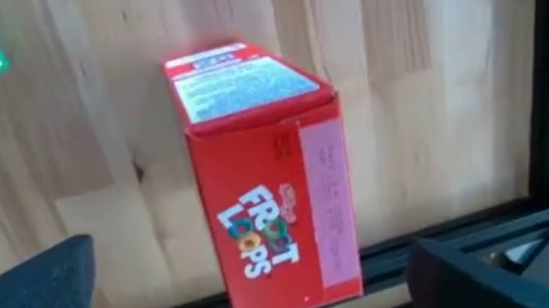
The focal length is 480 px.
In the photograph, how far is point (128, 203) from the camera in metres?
0.248

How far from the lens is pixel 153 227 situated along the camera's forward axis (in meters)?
0.257

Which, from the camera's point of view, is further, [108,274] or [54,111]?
[108,274]

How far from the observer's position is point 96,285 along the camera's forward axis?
0.259 metres

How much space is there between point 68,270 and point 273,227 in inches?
2.50

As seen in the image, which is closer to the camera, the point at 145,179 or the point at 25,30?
the point at 25,30

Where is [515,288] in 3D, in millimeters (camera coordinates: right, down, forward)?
(39, 22, 84)

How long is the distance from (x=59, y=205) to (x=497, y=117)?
0.819ft

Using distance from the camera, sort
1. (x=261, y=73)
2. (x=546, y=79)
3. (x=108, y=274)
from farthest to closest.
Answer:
(x=546, y=79)
(x=108, y=274)
(x=261, y=73)

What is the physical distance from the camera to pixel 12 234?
235 mm

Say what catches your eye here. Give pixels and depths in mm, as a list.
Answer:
- upright red cereal box (268,193): 132 mm

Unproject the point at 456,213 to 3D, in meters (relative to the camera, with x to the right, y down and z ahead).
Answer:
(0.111, 0.037, 0.312)

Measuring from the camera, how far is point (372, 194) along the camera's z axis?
0.290m

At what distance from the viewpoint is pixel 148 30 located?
0.733 feet

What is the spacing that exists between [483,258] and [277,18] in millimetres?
194

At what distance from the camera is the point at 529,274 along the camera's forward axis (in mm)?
318

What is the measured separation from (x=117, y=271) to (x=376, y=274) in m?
0.152

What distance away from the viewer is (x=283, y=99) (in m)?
0.128
